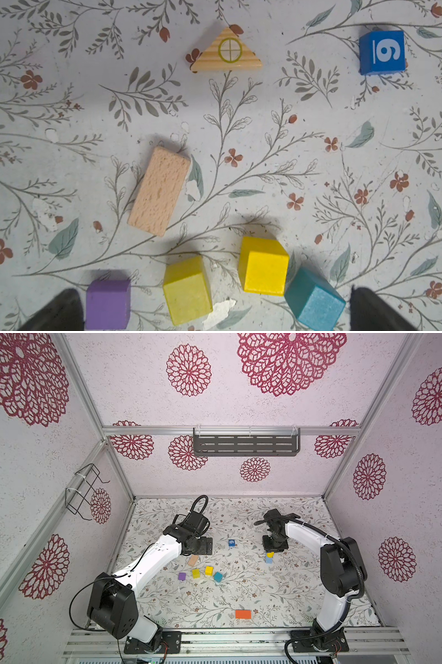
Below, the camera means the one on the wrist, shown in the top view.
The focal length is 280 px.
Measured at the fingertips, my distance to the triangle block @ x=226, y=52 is seventeen centimetres.
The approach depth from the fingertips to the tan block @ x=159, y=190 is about twelve centimetres.
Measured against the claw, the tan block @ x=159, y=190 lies left.
